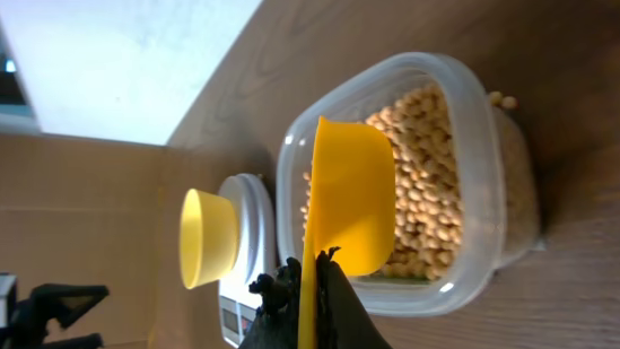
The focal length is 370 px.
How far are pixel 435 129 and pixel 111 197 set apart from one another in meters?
1.139

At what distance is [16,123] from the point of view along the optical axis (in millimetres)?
1012

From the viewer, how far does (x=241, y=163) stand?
1.815ft

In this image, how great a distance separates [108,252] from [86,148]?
0.321m

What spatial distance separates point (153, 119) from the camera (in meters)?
0.971

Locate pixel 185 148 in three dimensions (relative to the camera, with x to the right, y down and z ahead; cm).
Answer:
(-31.0, -6.5, 90.3)

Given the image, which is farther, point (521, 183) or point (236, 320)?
point (236, 320)

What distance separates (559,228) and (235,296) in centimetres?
38.4

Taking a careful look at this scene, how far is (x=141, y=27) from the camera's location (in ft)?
1.925

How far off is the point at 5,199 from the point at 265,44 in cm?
93.4

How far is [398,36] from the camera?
0.913ft

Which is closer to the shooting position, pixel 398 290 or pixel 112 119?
pixel 398 290

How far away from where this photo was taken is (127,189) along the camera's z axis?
3.687 ft

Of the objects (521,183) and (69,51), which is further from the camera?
(69,51)

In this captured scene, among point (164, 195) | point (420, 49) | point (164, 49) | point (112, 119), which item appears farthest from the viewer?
point (164, 195)

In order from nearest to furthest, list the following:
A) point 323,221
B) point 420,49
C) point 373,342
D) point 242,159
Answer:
point 373,342
point 323,221
point 420,49
point 242,159

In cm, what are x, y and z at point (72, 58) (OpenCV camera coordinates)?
(-45.0, -22.0, 67.0)

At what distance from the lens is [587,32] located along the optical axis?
0.170 metres

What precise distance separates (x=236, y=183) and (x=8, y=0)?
450 mm

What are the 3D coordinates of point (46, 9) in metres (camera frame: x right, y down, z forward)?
(-0.403, -0.252, 0.536)

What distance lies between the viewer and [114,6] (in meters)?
0.533

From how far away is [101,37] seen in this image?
609mm

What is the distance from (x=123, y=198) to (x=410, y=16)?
108.3 centimetres
